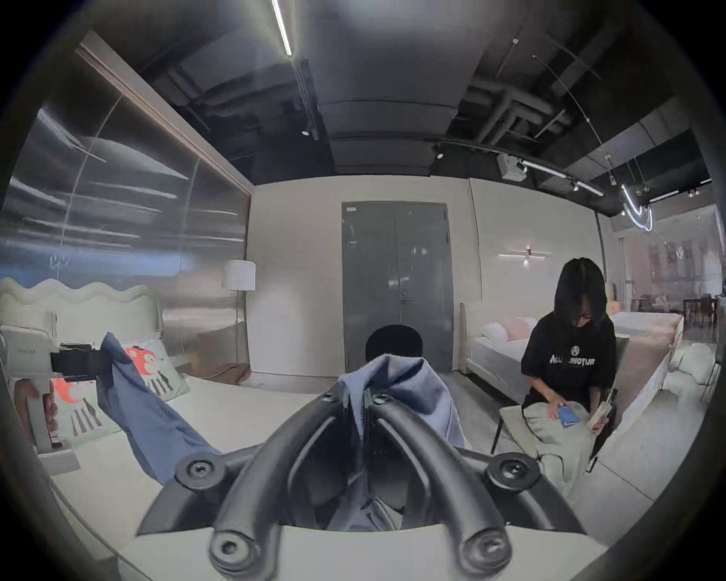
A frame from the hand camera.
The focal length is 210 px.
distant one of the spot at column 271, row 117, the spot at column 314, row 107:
The spot at column 271, row 117.
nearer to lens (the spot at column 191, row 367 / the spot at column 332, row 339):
The spot at column 191, row 367.
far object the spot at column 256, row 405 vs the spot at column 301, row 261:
The spot at column 301, row 261.
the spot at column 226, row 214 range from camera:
2.20 m.
